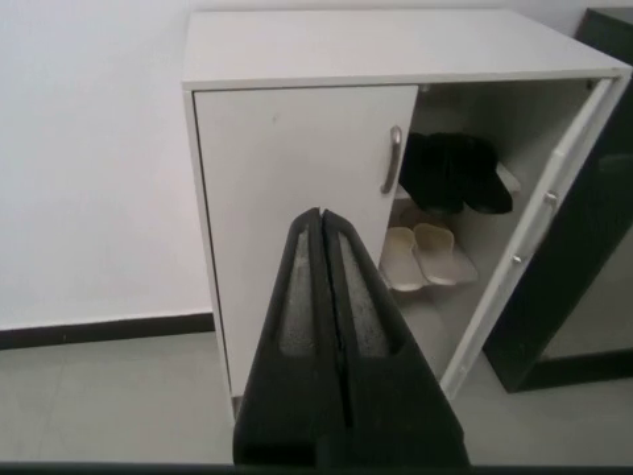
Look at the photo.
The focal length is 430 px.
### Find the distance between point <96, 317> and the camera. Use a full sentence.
The z-distance from the camera to point <96, 317> is 101.0 centimetres.

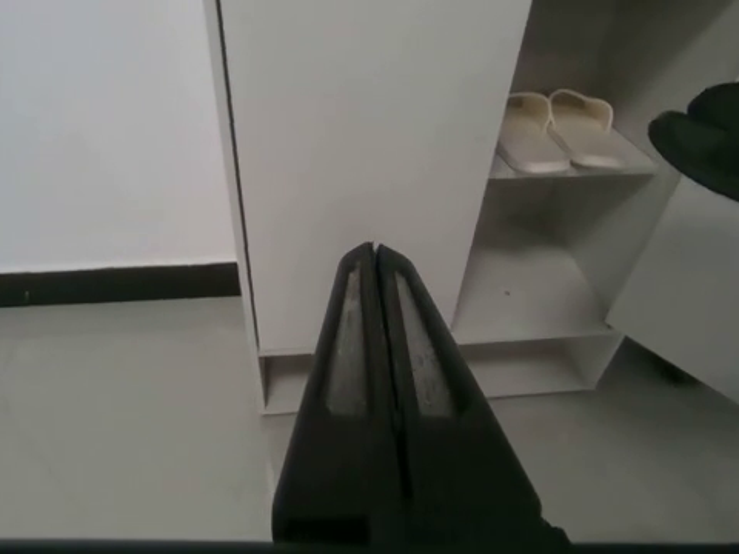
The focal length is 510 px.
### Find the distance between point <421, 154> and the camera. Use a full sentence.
The z-distance from the camera to point <421, 154> is 49.8 centimetres.

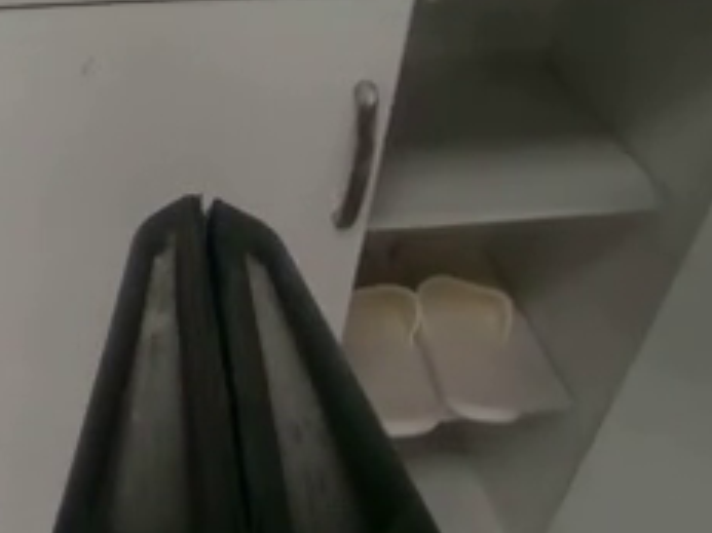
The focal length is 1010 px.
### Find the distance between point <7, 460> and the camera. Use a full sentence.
The z-distance from the camera to point <7, 460> is 64.7 centimetres.

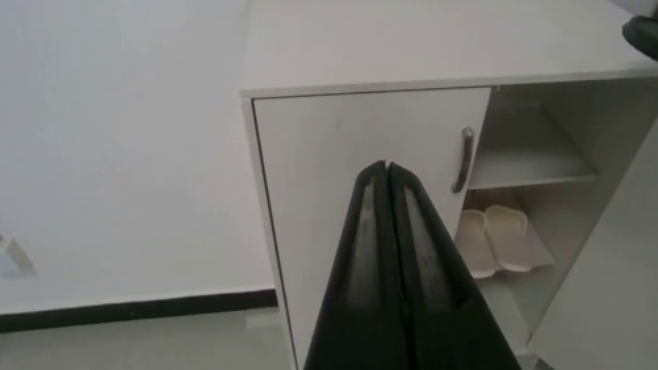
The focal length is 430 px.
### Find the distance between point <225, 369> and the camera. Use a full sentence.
The z-distance from the camera to point <225, 369> is 99.7 centimetres.

